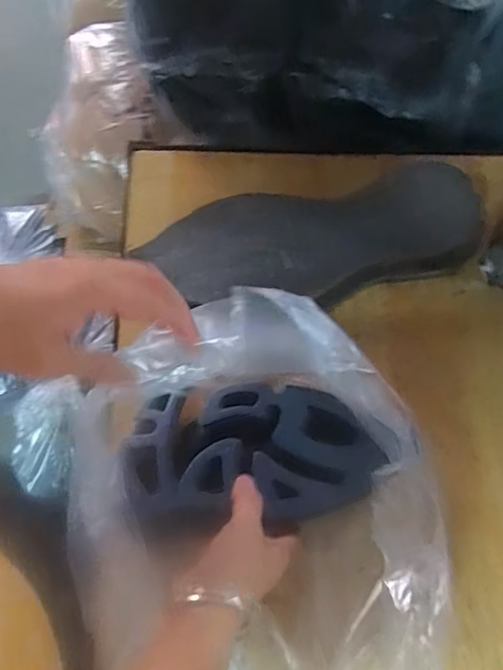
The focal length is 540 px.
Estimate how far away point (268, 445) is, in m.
0.416
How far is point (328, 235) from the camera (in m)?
0.470
